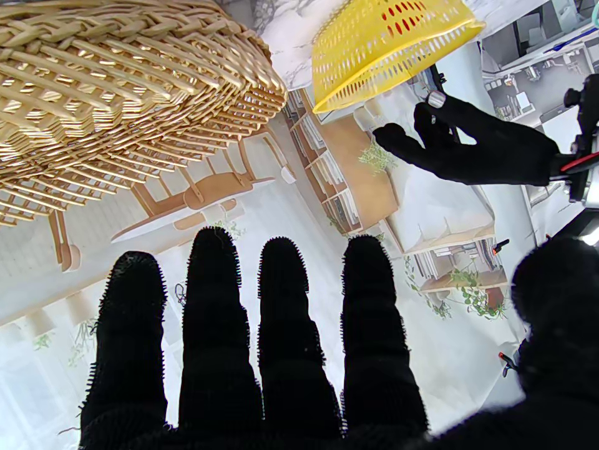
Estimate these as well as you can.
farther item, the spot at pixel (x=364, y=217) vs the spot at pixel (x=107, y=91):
the spot at pixel (x=364, y=217)
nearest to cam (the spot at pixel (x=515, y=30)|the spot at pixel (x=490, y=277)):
the spot at pixel (x=490, y=277)
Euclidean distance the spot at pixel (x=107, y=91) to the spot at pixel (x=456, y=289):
48.9 in
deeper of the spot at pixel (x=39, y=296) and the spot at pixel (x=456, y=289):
the spot at pixel (x=456, y=289)
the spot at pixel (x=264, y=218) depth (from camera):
31.7 in
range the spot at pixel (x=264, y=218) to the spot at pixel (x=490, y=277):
37.1 in
